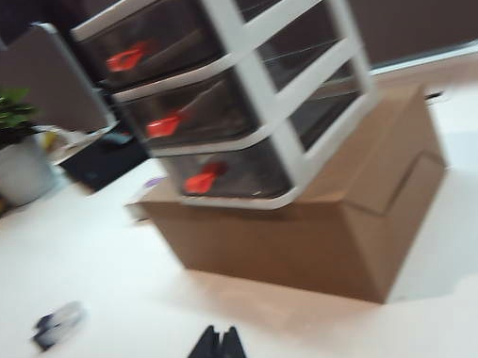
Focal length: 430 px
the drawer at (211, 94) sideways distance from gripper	2.6 cm to the left
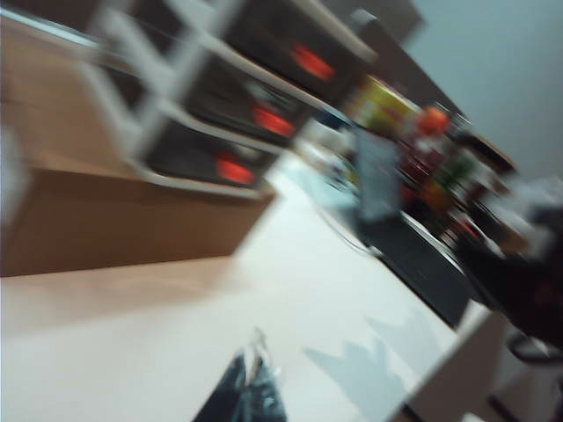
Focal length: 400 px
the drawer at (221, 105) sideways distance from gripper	4.0 cm to the left
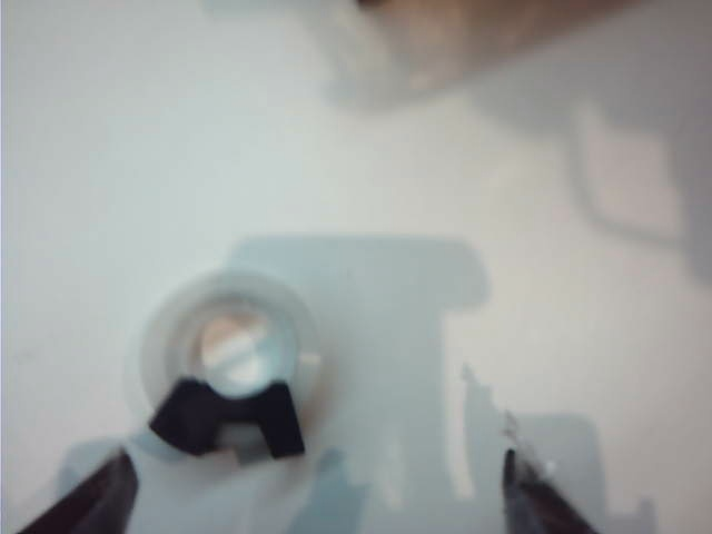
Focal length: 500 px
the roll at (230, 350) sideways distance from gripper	3.2 cm to the left
